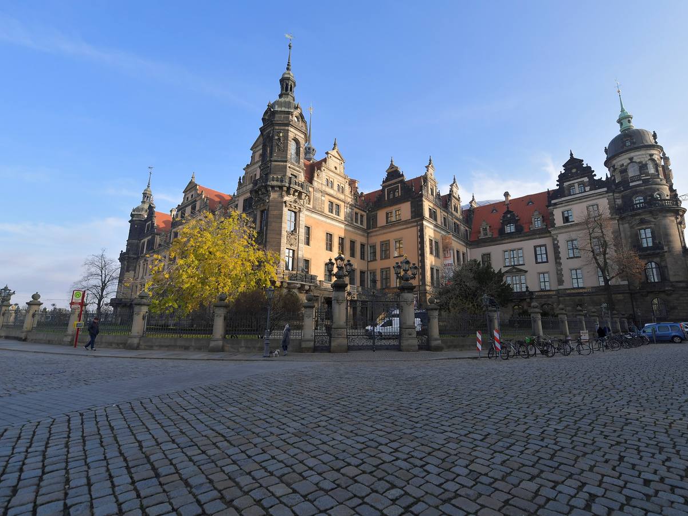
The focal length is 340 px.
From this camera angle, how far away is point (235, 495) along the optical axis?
301cm

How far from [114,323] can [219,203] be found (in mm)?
29510

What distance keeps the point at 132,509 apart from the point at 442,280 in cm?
3936

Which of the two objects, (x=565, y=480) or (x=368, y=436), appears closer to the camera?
(x=565, y=480)

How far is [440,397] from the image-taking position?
22.8 ft

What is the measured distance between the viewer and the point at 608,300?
123 feet

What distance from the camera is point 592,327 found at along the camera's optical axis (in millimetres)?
30654

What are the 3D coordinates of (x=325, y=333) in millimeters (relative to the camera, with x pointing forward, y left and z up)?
(18412, 965, -4106)

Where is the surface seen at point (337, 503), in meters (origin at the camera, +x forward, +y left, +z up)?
(2.88, 0.05, -2.07)

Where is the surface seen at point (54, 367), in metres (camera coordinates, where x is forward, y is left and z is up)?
(11.85, 9.95, -3.75)

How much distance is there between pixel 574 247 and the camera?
41.5 metres

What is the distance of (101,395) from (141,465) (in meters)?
4.67

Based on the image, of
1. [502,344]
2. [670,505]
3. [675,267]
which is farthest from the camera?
[675,267]

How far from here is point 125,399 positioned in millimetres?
6801

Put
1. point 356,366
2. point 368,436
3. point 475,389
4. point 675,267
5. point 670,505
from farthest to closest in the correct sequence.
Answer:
point 675,267 → point 356,366 → point 475,389 → point 368,436 → point 670,505

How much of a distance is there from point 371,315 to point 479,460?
16.2 m

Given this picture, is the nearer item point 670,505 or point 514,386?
point 670,505

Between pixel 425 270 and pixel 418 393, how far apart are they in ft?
110

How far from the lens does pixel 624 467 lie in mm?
3495

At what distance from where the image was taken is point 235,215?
84.2ft

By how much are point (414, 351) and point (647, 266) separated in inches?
1427

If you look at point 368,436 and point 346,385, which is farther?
point 346,385

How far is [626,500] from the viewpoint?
2.84 meters
